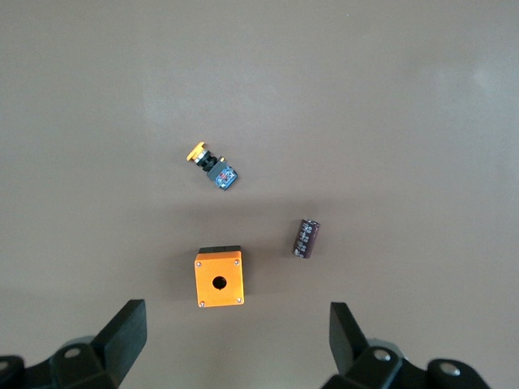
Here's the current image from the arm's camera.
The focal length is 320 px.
(1) Which way is the orange box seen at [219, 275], left or right of the gripper jaws?
Solution: left
(2) Along the gripper's axis, how far is the orange box ahead of the jaws?
Solution: approx. 0.310 m
